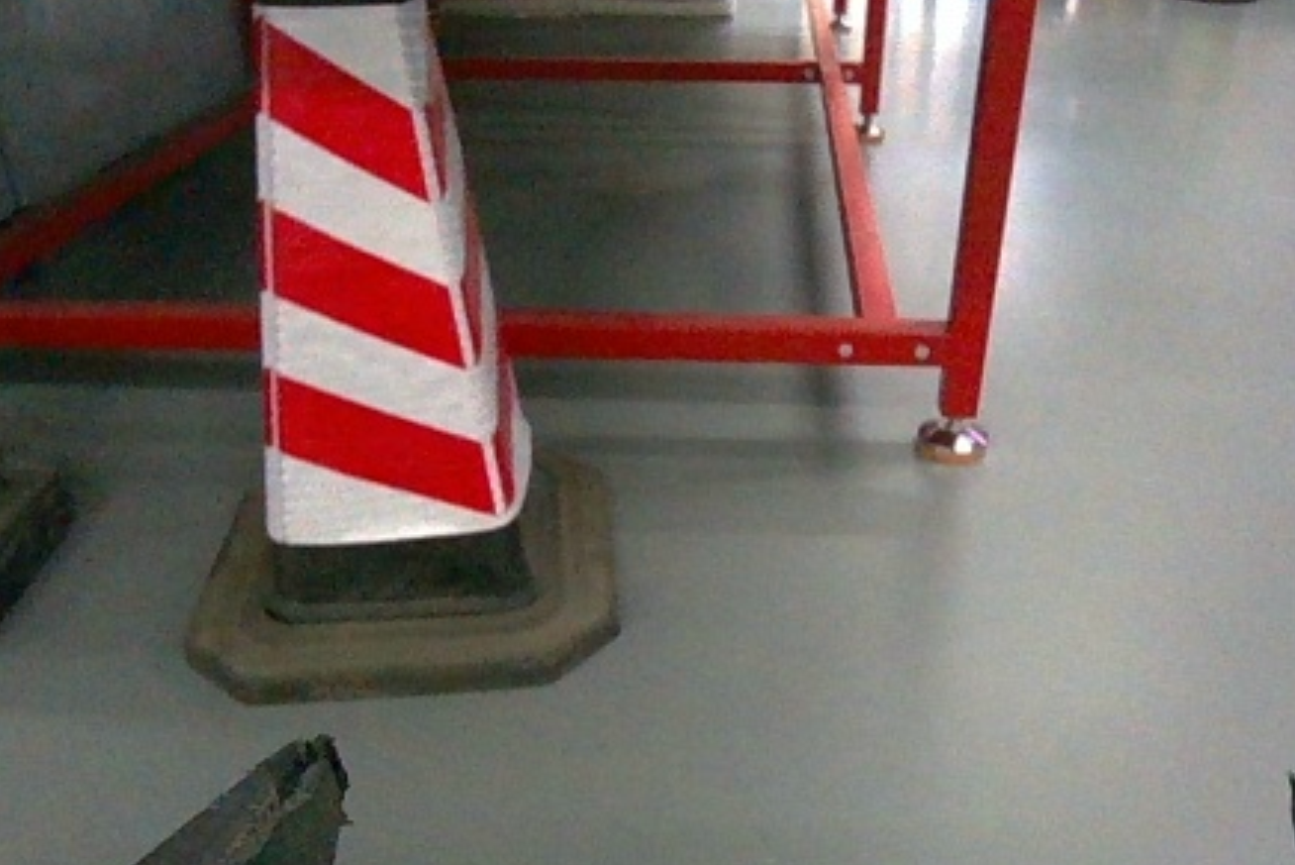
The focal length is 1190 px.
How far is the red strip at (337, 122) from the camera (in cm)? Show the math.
Actual span ≈ 5.6 cm
Endpoints: (321, 148), (362, 82)
Span in pixels = √((362 - 321)² + (148 - 82)²) = 78 px
Distance = focal length · actual span / span in pixels = 1190 · 5.6 / 78 = 85.4 cm
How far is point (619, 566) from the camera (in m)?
1.159
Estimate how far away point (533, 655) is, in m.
0.997
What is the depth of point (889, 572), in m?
1.153
